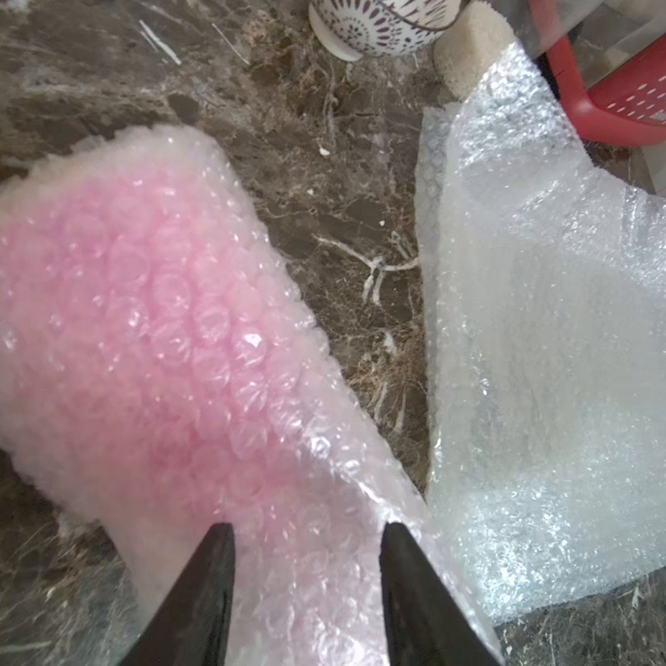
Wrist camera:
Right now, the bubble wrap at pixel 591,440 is 29.4 cm from the gripper tips.
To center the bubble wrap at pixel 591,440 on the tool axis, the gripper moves 22.0 cm right and 11.2 cm down.
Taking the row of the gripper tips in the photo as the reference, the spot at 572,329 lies above it.
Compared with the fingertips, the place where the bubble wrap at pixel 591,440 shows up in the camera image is higher.
